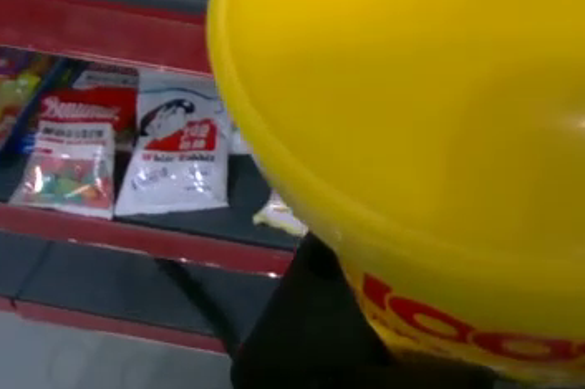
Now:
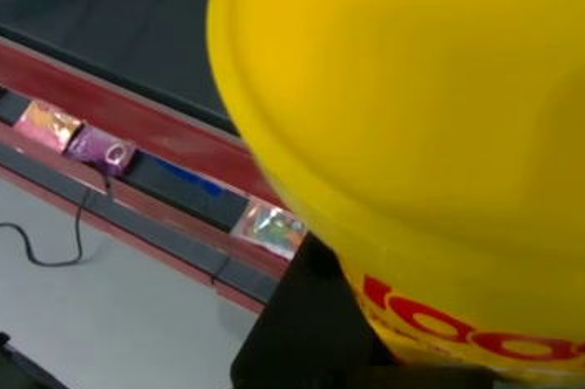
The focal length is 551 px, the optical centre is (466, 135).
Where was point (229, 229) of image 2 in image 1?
[6, 199]
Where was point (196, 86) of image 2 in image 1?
out of view
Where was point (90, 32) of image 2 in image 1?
out of view
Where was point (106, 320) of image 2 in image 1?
out of view
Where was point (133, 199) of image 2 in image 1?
out of view
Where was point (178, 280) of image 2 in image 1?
out of view
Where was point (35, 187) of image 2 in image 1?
out of view
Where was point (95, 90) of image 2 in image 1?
out of view
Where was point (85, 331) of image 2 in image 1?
out of view
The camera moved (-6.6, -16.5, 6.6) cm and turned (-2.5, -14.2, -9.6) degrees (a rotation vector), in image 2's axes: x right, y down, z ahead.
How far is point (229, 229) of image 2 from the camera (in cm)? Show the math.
Same point in image 1: (6, 199)
Lens distortion: small
Corrected for the turn = (6, 199) rotated by (2.5, 14.2, 9.6) degrees = (200, 112)
Parallax in y = 112 - 229 = -117 px
Pixels from centre = 112 - 135 = -23 px
Depth = (focal length * move down - pixels from centre * move ahead) / parallax = (551 * (-16.5) - (-23) * 6.6) / (-117) = (-9091.5 - (-151.8)) / (-117) = -8939.7 / (-117) = 76.4 cm
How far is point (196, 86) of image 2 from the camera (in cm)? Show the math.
Same point in image 1: out of view, so can't triangulate
Depth ~ 36.2 cm
